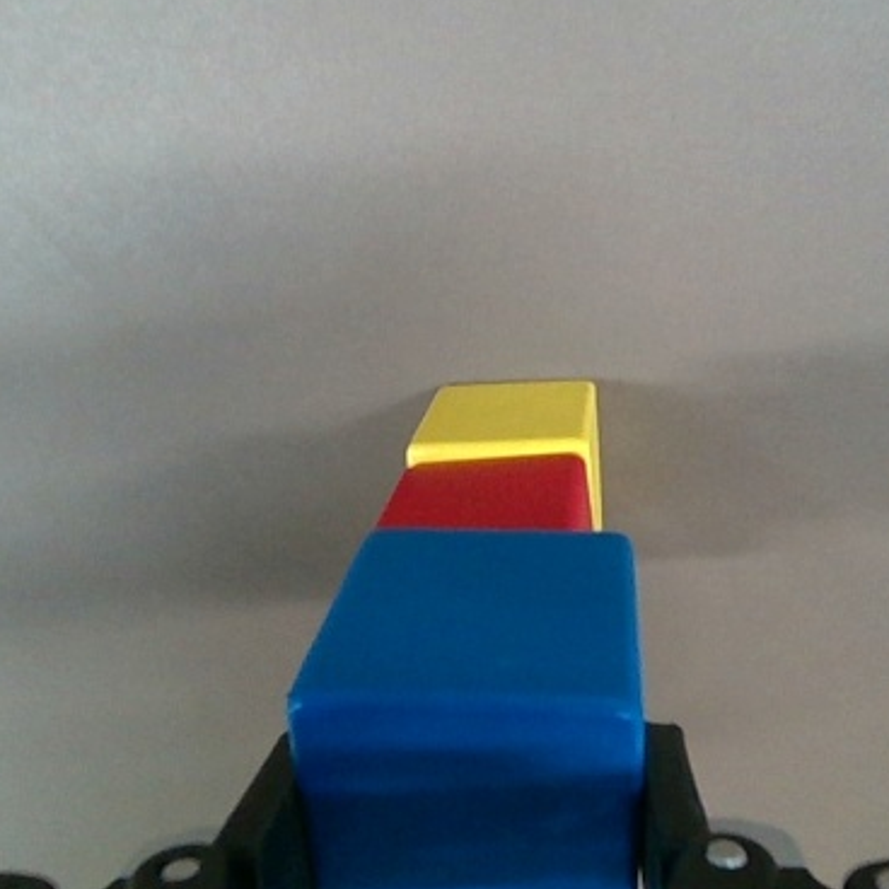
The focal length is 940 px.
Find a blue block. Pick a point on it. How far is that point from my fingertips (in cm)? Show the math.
Where the fingertips would meet: at (478, 769), depth ≈ 16.4 cm
Blue block: at (469, 713), depth ≈ 12.9 cm
Ahead = object depth - fingertip depth = 12.9 - 16.4 = -3.5 cm
Right of the fingertips ≈ 0.1 cm
Down from the fingertips ≈ -2.0 cm
Distance = sqrt(ahead^2 + right^2 + down^2) = sqrt((-3.5)^2 + 0.1^2 + (-2.0)^2) = 4.0 cm
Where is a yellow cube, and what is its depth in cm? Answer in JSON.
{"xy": [503, 419], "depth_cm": 26.4}
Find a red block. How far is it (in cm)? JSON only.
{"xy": [489, 498], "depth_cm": 22.7}
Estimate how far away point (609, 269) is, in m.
0.278
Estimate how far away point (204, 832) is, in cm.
38.0
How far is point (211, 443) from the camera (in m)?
0.311
